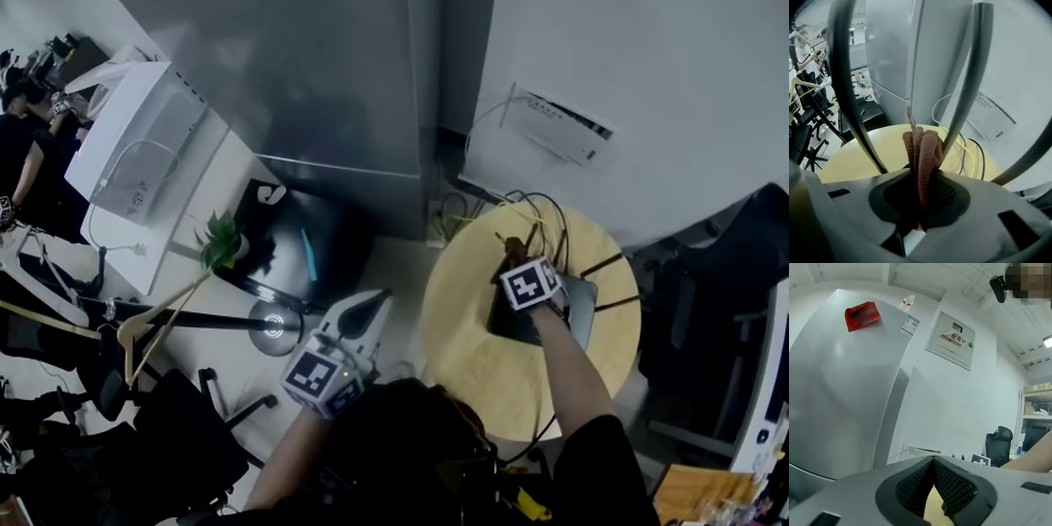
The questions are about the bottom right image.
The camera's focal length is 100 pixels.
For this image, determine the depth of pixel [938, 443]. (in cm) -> It's 73.9 cm away.
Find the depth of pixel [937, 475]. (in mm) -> Maybe 82 mm.
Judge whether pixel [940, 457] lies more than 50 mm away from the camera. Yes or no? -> Yes
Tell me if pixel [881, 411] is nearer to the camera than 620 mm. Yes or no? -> Yes
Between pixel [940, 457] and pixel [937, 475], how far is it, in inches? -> 0.7 in
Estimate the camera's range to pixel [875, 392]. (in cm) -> About 39.0 cm from the camera.
